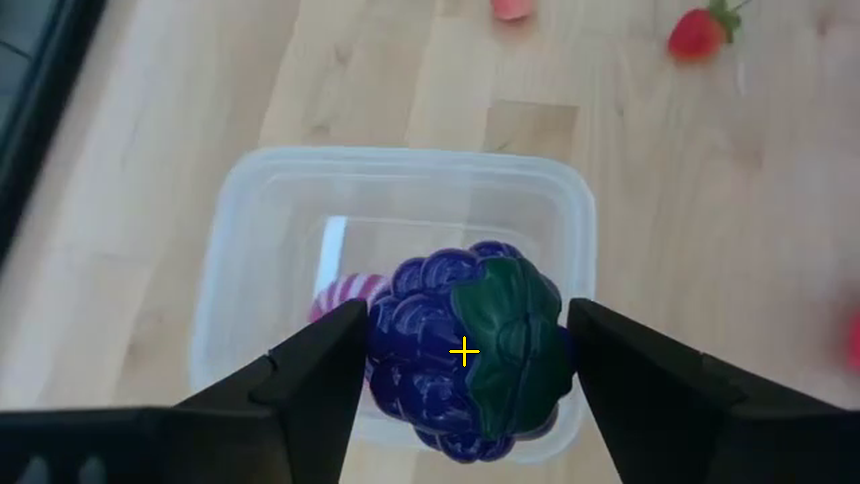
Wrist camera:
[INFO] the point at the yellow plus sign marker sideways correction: left: 4 mm
